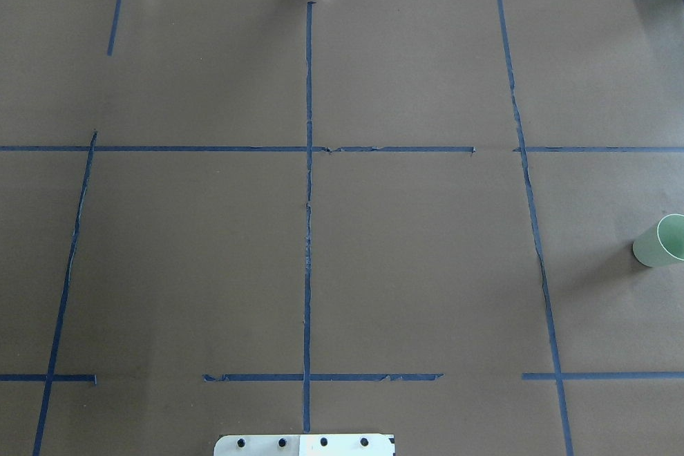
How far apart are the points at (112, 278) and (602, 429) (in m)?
0.811
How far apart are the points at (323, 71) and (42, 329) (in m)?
0.675
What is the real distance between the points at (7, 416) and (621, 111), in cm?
118.5
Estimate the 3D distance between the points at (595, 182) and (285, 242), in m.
0.573
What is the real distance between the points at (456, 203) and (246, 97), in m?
0.443
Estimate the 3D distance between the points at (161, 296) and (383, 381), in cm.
38.4
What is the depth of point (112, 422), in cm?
73.3
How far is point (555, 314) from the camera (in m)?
0.793
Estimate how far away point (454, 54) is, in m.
0.975
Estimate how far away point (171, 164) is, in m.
0.888
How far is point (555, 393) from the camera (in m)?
0.753
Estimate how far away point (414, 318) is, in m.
0.791
